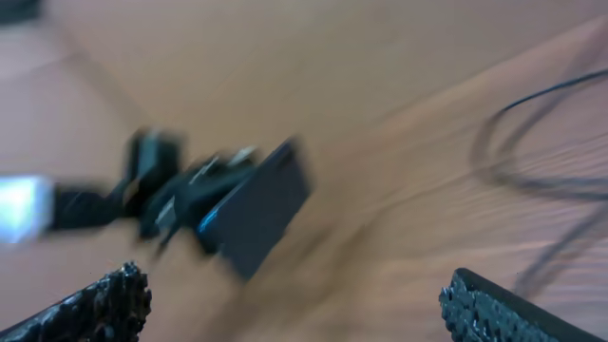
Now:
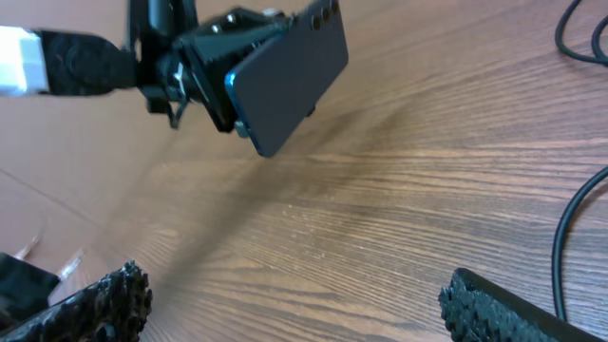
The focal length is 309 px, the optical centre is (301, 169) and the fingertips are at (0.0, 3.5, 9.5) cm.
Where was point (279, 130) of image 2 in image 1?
[254, 255]
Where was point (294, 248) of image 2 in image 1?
out of view
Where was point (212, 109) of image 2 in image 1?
[197, 236]
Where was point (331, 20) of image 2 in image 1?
[290, 164]
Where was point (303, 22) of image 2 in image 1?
[266, 167]
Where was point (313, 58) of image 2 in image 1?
[276, 193]
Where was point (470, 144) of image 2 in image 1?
[429, 254]
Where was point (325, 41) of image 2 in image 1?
[287, 179]
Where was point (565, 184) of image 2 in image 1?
[510, 284]
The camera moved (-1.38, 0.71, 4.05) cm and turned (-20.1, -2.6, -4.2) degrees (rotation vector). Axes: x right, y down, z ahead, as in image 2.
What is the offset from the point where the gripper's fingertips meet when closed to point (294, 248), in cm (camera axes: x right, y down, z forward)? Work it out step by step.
In image 1: out of view, so can't triangulate
Estimated depth ≈ 34.0 cm
Right of the camera = (x - centre x) · depth / focal length = (294 - 301) · 34.0 / 309 = -0.8 cm
Down from the camera = (y - centre y) · depth / focal length = (248 - 169) · 34.0 / 309 = 8.7 cm
Offset = (right, down, depth) - fingertips = (-0.8, 8.7, 34.0) - (0.0, 3.5, 9.5) = (-0.8, 5.2, 24.5) cm
Is that point where the fingertips would close? no
